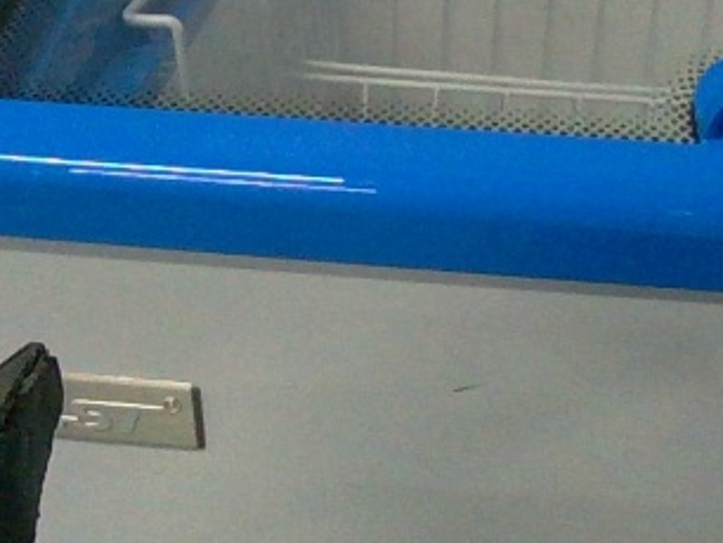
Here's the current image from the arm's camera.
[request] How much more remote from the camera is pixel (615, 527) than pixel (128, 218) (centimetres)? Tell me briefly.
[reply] Approximately 4.8 cm.
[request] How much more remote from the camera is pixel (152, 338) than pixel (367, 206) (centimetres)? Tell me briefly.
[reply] Approximately 3.4 cm.
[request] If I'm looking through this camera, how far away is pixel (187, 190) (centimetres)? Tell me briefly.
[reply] 21.9 cm from the camera.
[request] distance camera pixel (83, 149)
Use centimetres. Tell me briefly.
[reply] About 22.4 cm from the camera.
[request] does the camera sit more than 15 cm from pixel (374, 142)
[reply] yep
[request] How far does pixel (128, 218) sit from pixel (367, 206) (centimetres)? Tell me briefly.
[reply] roughly 5.8 cm
